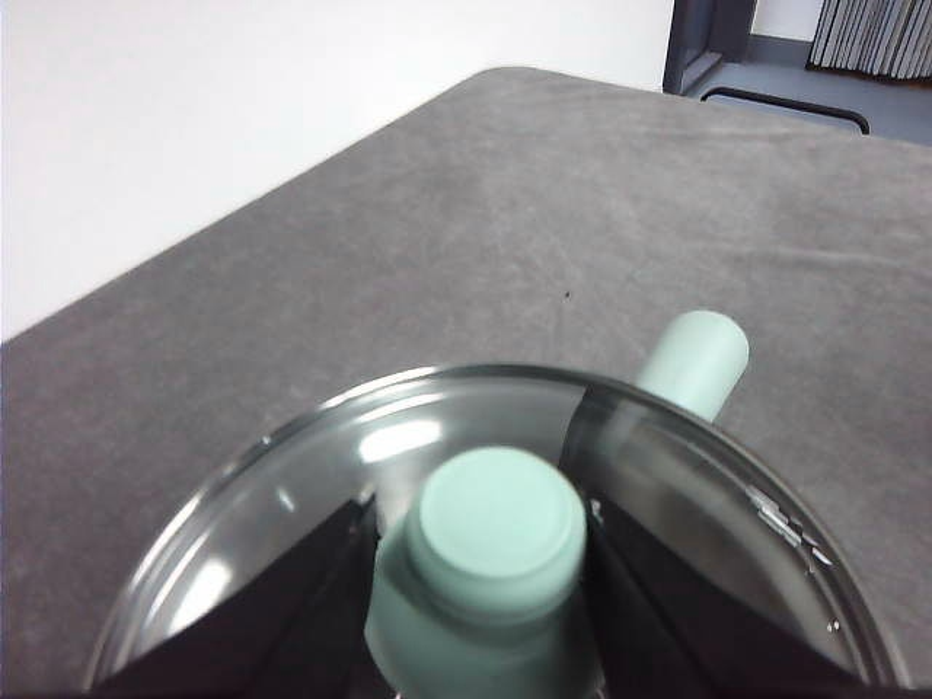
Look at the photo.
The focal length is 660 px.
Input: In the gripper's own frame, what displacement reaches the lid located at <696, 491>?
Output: 56 mm right; 24 mm down; 44 mm forward
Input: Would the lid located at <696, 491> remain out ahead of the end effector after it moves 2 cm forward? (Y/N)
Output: Y
